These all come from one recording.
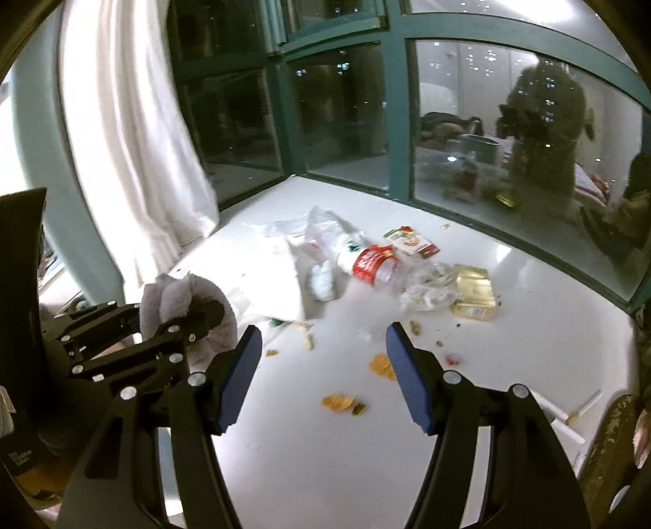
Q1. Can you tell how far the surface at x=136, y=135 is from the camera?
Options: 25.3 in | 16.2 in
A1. 16.2 in

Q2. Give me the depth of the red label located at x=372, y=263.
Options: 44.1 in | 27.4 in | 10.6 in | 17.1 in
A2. 17.1 in

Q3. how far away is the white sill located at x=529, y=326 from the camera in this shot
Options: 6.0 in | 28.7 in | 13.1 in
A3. 13.1 in

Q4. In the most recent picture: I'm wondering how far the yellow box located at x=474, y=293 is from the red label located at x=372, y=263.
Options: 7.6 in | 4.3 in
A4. 7.6 in

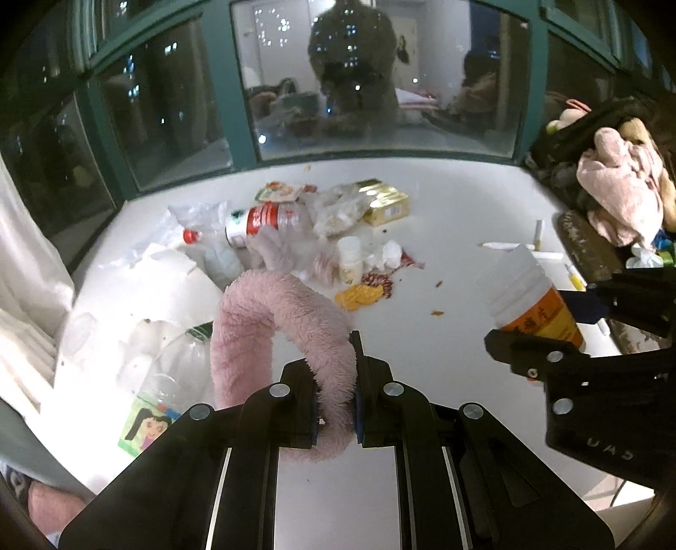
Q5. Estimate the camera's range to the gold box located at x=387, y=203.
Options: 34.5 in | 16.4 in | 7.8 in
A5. 16.4 in

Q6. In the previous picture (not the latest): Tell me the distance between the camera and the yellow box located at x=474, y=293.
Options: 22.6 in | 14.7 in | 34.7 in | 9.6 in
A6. 14.7 in

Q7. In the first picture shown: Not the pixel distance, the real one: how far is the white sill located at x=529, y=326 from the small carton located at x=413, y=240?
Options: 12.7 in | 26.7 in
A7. 12.7 in

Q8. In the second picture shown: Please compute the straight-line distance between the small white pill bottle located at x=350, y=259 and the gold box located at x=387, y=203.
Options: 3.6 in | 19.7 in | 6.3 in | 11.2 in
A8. 6.3 in

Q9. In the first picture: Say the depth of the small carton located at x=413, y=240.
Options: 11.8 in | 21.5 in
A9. 21.5 in

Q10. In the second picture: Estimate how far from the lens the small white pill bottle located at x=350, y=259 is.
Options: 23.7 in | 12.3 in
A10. 12.3 in

